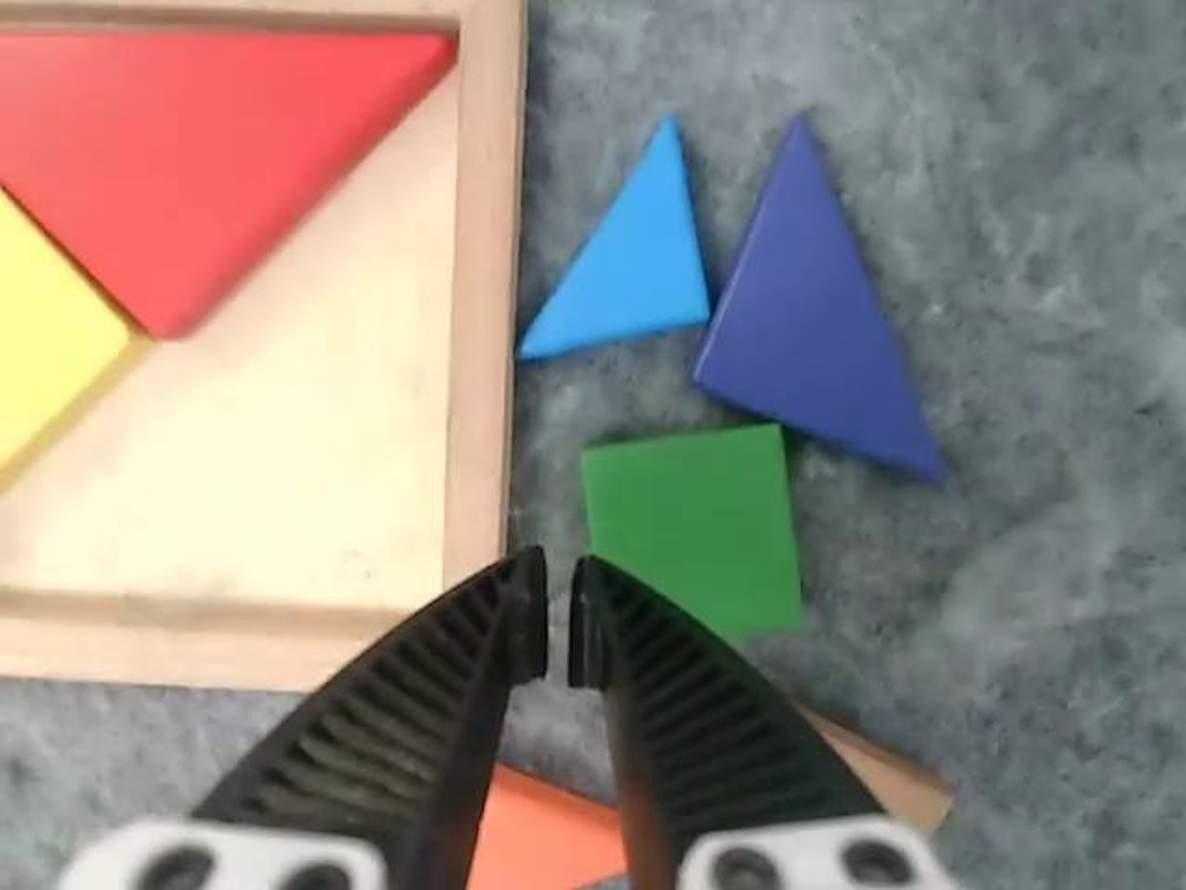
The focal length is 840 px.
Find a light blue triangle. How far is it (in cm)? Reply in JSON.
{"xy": [630, 260], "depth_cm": 14.0}
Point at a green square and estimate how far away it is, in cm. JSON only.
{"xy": [695, 520], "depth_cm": 14.2}
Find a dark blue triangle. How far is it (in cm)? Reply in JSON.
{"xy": [810, 319], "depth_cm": 14.0}
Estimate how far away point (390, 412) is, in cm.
14.6
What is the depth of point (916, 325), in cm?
14.7
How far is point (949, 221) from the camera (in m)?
0.145
